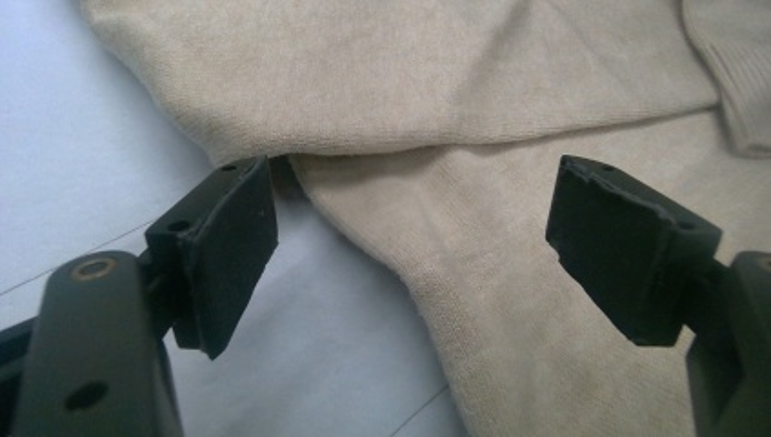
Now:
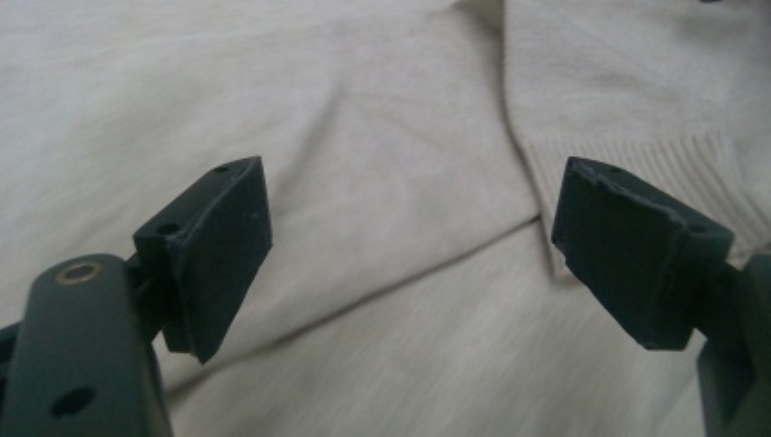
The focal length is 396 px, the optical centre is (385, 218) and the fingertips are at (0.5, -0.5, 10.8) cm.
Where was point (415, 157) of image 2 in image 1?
[603, 44]
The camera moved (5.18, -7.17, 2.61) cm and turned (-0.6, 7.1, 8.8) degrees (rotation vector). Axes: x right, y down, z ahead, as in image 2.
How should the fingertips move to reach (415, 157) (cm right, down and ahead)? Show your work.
Match in image 1: (603, 44)
Lens distortion: small
With the camera's turn undone = (603, 44) rotated by (0.6, -7.1, -8.8) degrees = (517, 22)
Disparity in y = 22 - 157 = -135 px
Pixels from centre = 22 - 218 = -196 px
Depth = (focal length * move down - pixels from centre * move ahead) / disparity = (396 * (-7.17) - (-196) * 2.61) / (-135) = (-2839.32 - (-511.56)) / (-135) = -2327.76 / (-135) = 17.2 cm
Right of the camera = (x - centre x) * depth / focal length = (415 - 385) * 17.2 / 396 = 1.3 cm
Down from the camera = (y - centre y) * depth / focal length = (157 - 218) * 17.2 / 396 = -2.6 cm
From the fingertips = (right, down, depth) - fingertips = (1.3, -2.6, 17.2) - (0.5, -0.5, 10.8) = (0.8, -2.1, 6.4) cm
Would closing now pinch that exact spot? no
